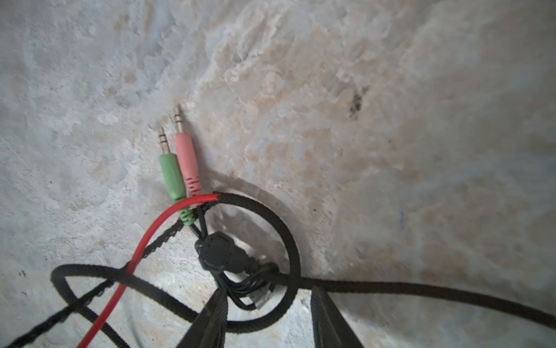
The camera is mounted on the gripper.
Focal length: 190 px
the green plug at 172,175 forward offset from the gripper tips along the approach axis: 1.2 inches.
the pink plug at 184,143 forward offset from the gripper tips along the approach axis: 1.4 inches.
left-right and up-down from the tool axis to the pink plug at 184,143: 1.6 inches to the left; 2.4 inches up.
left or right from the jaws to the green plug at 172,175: Left.
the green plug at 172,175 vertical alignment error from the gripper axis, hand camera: 1.9 inches up.
